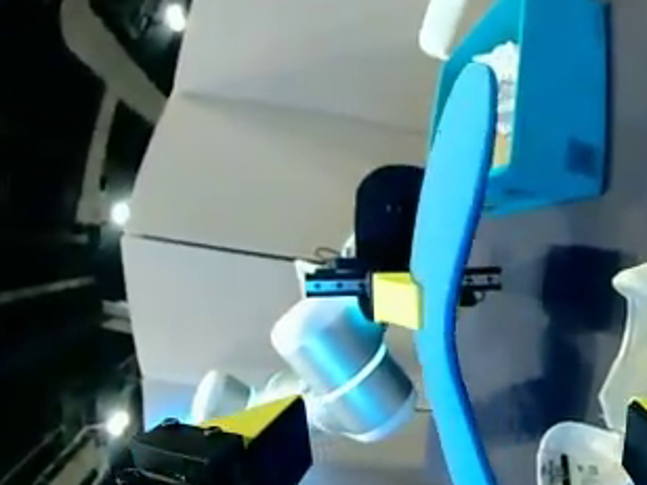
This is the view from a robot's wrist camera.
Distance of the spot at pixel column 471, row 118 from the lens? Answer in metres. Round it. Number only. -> 0.2
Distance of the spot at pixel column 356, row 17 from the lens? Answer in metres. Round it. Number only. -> 1.9
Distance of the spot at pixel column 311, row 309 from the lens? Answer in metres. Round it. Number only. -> 0.5
